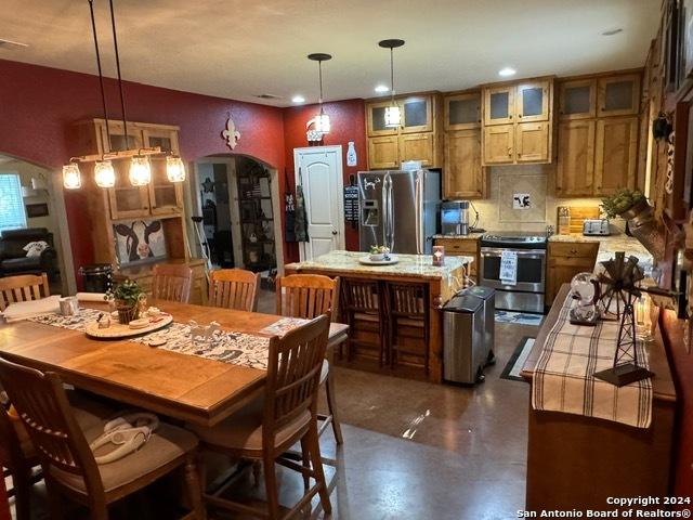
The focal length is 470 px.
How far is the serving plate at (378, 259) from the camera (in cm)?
402.0
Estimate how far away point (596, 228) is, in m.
5.31
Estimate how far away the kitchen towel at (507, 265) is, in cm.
543.8
